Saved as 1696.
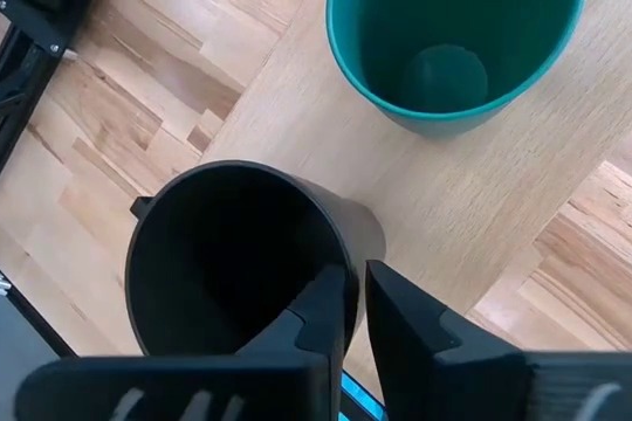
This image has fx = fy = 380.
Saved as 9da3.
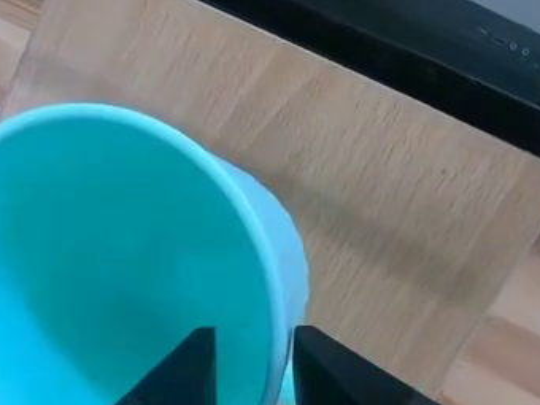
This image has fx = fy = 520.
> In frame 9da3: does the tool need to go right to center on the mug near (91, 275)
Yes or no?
no
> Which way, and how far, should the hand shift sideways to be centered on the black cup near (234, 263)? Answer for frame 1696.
That's 5.1 centimeters to the left.
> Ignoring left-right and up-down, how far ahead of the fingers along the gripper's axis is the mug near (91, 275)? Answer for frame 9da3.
Roughly 3.6 centimeters ahead of the tips.
